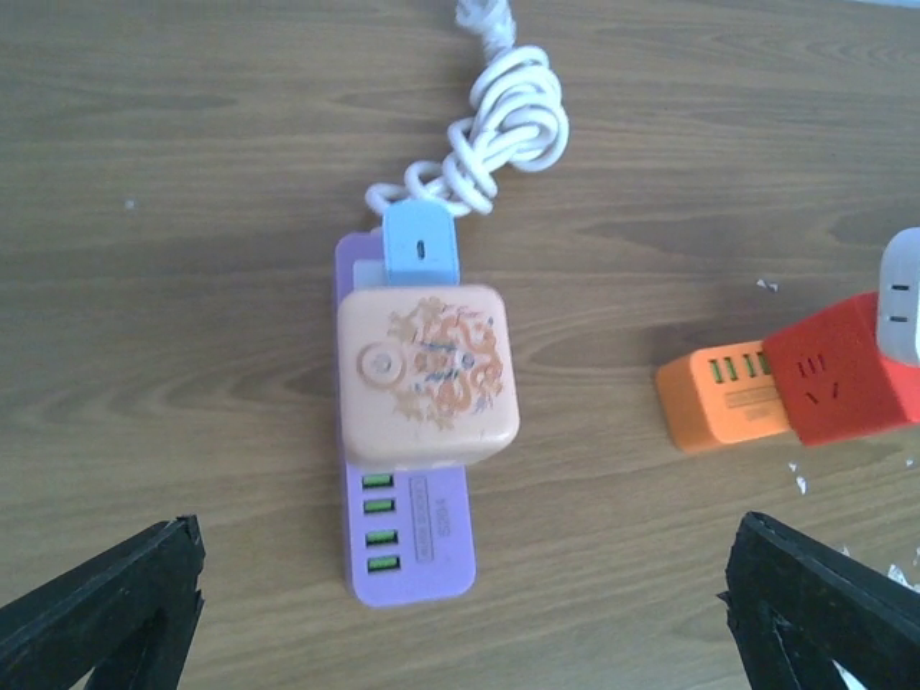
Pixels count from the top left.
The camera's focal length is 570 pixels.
Say someone nudges the plug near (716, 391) straight away from the middle of the picture. Would it slide right or left?
Options: right | left
right
If this photo were rotated 90 degrees clockwise, would the plug end up nearer the bottom or top?
Options: bottom | top
bottom
